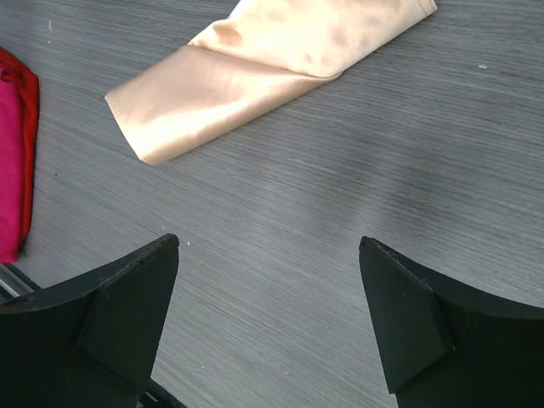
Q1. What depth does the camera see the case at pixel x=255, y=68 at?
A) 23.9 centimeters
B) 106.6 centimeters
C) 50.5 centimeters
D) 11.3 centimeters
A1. A

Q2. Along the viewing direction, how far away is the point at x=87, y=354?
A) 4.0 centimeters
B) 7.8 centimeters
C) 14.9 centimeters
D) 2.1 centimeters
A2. B

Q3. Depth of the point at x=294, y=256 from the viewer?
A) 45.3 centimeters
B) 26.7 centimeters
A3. B

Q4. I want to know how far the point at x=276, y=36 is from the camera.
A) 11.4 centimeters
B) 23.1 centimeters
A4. B

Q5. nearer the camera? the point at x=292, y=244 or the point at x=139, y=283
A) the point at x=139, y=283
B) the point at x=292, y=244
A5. A

